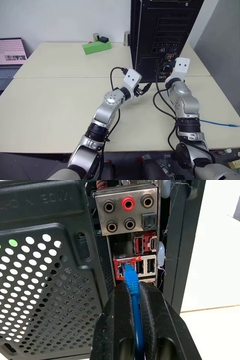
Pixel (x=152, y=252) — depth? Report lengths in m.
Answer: 0.124 m.
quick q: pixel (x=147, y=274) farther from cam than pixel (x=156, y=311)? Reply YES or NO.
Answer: YES.
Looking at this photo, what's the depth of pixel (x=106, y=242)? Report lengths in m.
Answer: 0.112 m.
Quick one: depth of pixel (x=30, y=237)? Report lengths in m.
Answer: 0.100 m.
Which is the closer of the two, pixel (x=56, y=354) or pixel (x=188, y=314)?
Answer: Pixel (x=56, y=354).
